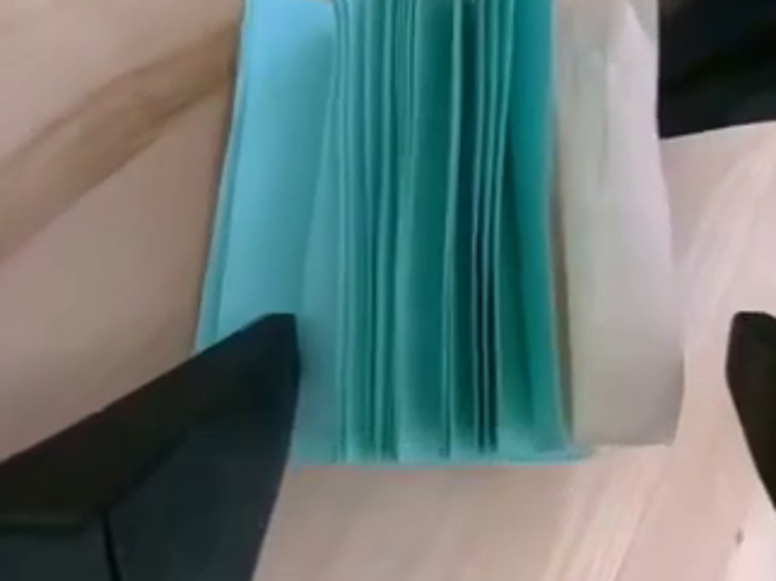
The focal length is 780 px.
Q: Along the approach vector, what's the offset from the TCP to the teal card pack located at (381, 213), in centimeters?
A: 0.8
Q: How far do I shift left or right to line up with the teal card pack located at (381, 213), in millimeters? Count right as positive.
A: -18
